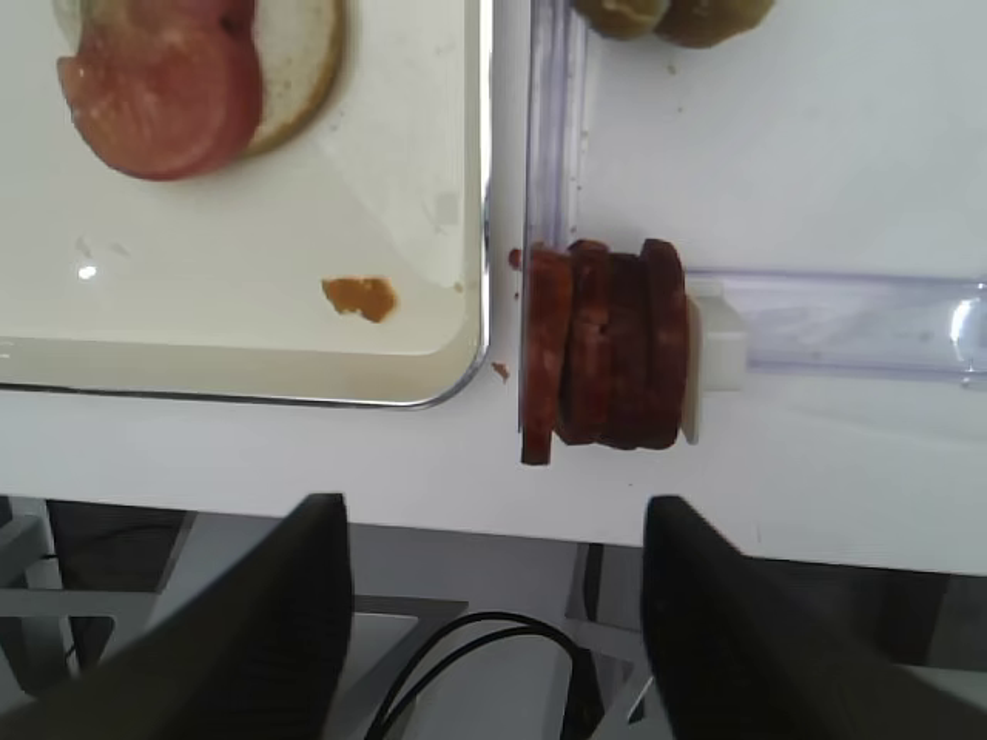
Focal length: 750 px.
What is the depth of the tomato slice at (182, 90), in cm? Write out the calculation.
Physical size ~ 6.1 cm
Endpoints: (64, 90), (261, 90)
Size in the image = 261 - 64 = 197 px
Depth = focal length * physical size / size in the image = 750 * 6.1 / 197 = 23.2 cm
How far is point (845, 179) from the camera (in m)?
0.233
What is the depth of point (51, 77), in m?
0.249
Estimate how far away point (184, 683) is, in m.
0.069
